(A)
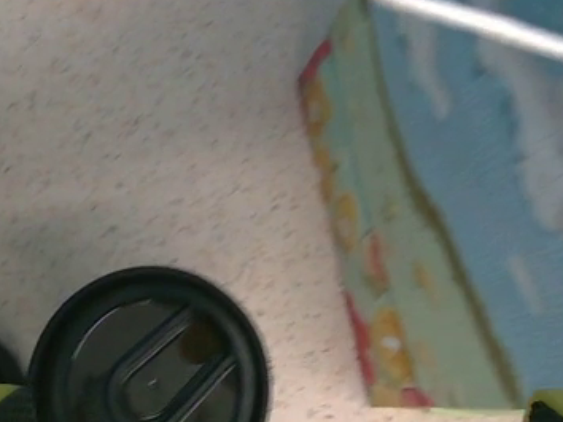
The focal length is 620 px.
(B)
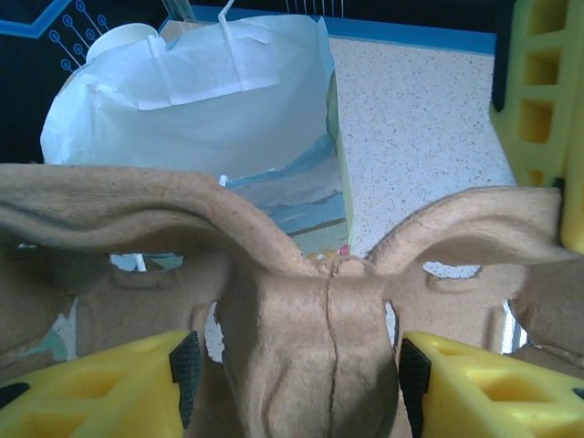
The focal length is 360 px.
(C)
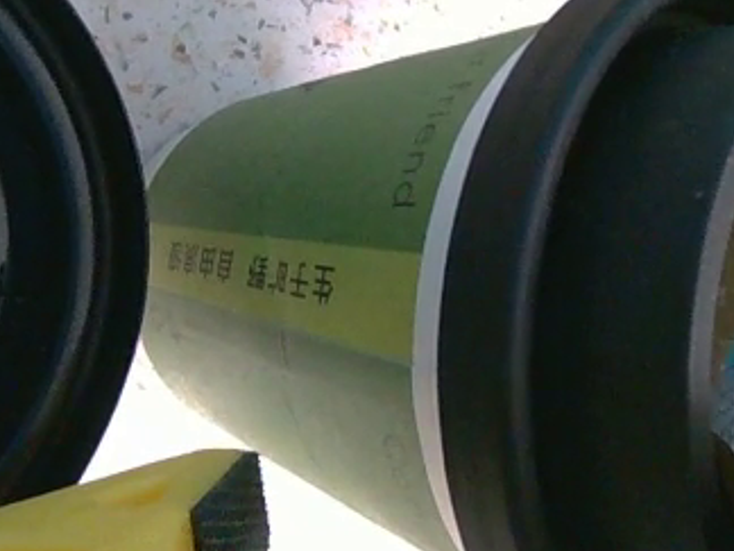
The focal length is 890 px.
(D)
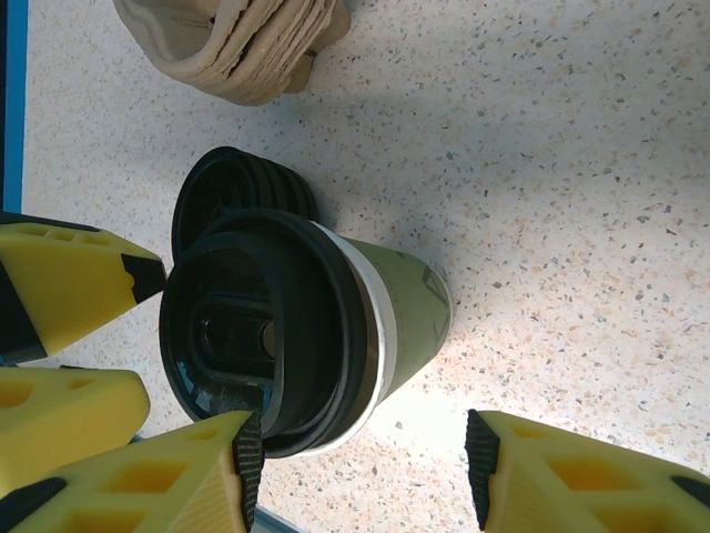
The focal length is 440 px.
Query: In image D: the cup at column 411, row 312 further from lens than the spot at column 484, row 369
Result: Nope
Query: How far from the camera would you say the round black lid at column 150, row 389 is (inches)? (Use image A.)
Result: The camera is 8.6 in from the round black lid at column 150, row 389.
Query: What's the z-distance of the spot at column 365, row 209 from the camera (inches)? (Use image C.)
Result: It's about 3.9 in away.
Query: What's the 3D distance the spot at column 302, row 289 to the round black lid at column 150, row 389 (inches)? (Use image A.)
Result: Roughly 6.5 in.
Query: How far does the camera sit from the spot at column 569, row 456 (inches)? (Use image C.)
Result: Around 3.2 in.
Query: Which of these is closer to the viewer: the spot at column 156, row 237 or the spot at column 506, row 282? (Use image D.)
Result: It looks like the spot at column 506, row 282 is nearer.
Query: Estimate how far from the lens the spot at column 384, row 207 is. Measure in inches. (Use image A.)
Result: About 11.9 in from the camera.
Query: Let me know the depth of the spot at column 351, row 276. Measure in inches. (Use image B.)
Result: Looks like 3.0 in.
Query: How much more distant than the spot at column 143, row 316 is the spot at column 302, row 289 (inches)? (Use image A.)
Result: The spot at column 302, row 289 is 5.7 in farther back.
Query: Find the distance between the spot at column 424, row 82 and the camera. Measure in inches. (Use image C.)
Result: 4.2 in, roughly.
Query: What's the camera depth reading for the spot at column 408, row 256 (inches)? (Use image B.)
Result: I'd estimate 3.0 in.
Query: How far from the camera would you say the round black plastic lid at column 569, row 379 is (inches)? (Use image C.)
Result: The depth is 3.2 in.
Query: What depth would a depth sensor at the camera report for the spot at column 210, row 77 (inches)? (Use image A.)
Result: Maybe 15.4 in.
